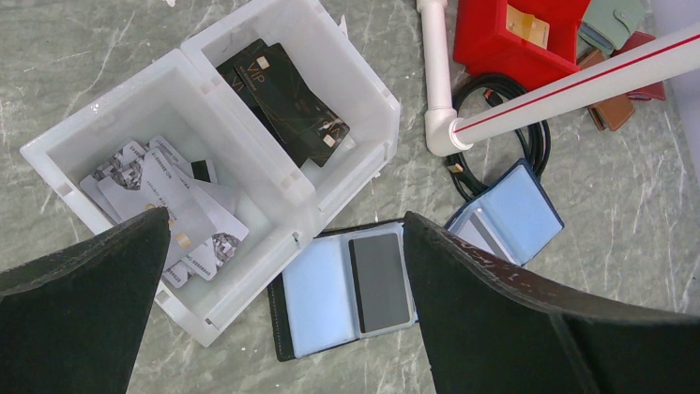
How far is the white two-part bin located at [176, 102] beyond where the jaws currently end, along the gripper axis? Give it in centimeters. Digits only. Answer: 17.3
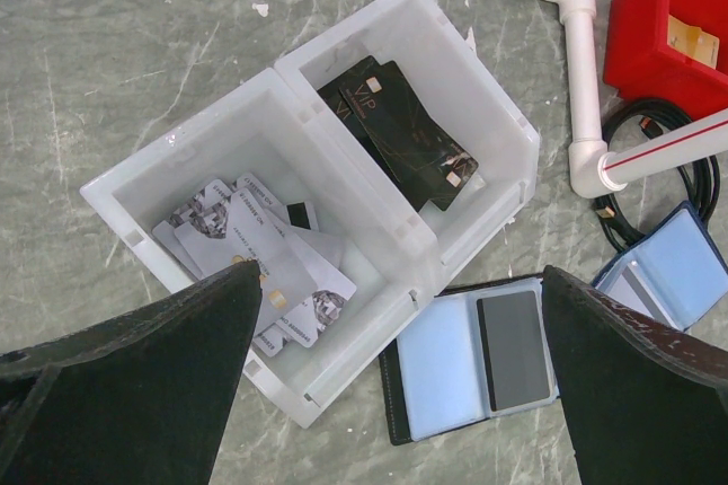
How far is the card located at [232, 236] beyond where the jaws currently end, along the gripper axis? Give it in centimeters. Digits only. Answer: 10.9
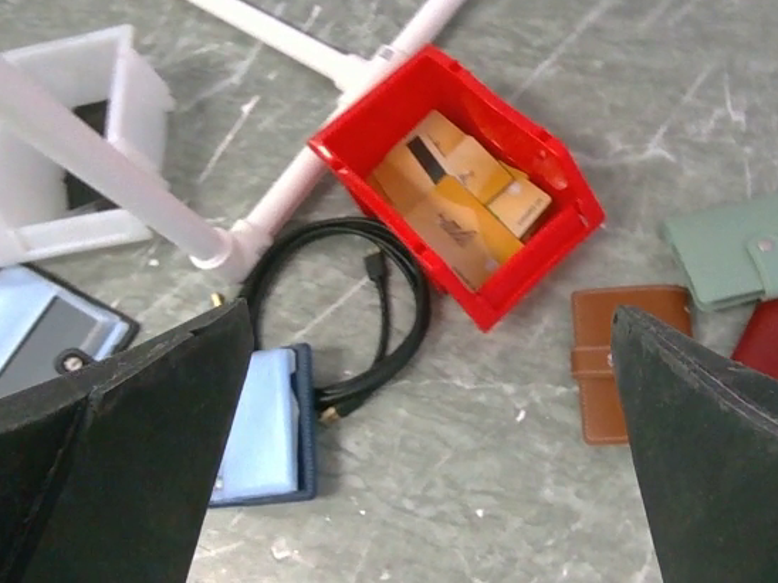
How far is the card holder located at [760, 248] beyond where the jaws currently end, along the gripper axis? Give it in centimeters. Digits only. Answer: 17.6
